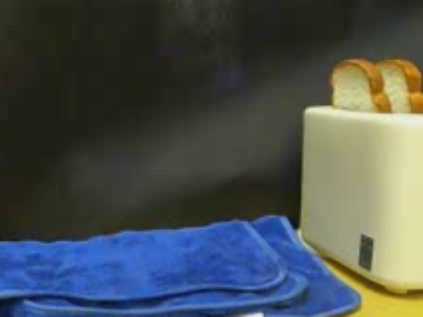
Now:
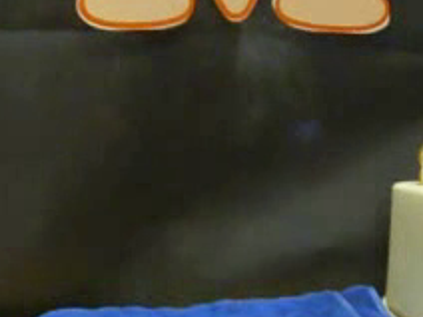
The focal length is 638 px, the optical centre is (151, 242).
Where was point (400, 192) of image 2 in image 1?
[311, 117]
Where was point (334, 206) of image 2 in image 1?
[243, 134]
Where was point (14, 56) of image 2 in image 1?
out of view
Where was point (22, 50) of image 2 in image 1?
out of view
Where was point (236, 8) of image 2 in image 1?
out of view
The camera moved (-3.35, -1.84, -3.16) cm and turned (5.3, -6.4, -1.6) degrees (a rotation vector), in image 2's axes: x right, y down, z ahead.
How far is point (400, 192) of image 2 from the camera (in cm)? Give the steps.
Same point in image 1: (311, 117)
Lens distortion: too large to triangulate
Depth ≈ 70.6 cm
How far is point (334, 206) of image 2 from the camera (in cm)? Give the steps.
Same point in image 1: (243, 134)
Lens distortion: too large to triangulate
Depth ≈ 75.0 cm
